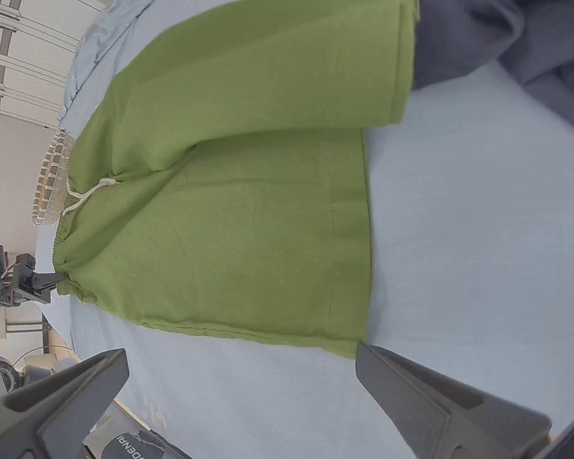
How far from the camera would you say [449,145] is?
12.7cm

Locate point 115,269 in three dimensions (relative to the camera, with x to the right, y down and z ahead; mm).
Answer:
(-198, 48, 241)

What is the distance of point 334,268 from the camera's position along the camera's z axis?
0.482ft

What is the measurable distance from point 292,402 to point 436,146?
0.597ft

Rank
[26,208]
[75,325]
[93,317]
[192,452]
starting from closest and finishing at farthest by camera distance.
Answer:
[192,452], [93,317], [75,325], [26,208]

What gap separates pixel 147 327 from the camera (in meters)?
0.23

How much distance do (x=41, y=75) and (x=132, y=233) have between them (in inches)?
76.81

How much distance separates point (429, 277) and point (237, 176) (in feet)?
0.48

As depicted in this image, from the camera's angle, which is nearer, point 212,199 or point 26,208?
point 212,199

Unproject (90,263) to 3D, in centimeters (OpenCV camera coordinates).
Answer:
(-27.8, 5.0, 28.0)

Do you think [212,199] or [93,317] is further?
[93,317]

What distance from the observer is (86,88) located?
0.64 metres

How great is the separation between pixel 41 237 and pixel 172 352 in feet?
3.28

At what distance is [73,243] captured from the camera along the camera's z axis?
0.28 meters

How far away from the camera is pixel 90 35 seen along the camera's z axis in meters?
0.56

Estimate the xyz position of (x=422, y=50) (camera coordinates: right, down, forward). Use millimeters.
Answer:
(91, -111, 129)

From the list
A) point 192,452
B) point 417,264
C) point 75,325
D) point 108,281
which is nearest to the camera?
point 417,264

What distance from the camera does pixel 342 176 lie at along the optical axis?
0.500ft

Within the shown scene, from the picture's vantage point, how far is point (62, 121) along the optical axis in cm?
84.2

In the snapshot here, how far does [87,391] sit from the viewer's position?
0.05 m

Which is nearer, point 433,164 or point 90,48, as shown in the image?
point 433,164

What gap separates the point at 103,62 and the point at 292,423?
985mm

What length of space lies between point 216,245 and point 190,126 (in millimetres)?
93
